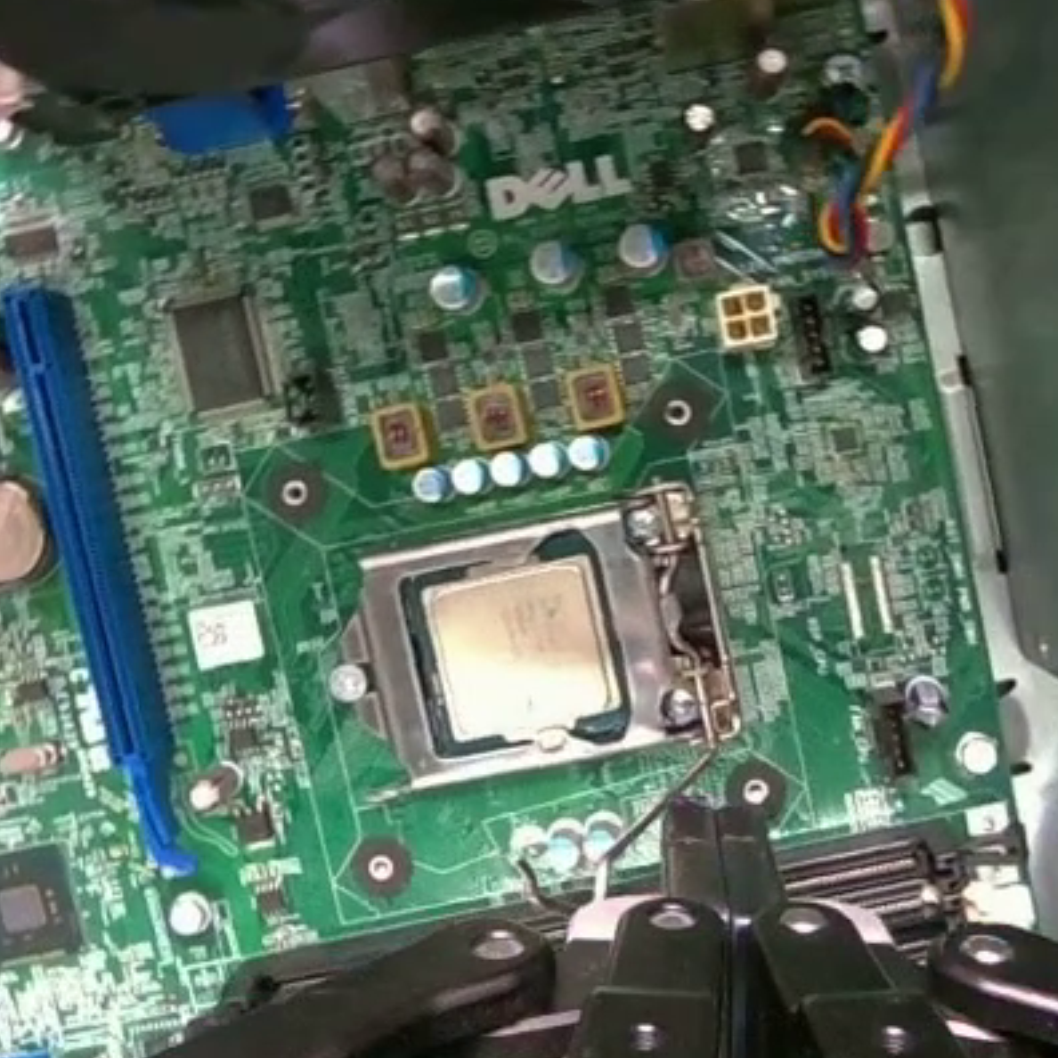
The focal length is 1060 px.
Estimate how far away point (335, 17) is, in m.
0.147
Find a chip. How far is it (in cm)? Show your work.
Location: (17, 899)
Edge pixels: (7, 854), (29, 956)
Span in pixels = sqrt((29 - 7)^2 + (956 - 854)^2) = 104 px
True span ≈ 2.1 cm
Depth = focal length * true span / span in pixels = 1060 * 2.1 / 104 = 21.4 cm
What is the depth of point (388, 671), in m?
0.203
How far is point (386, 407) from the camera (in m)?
0.196
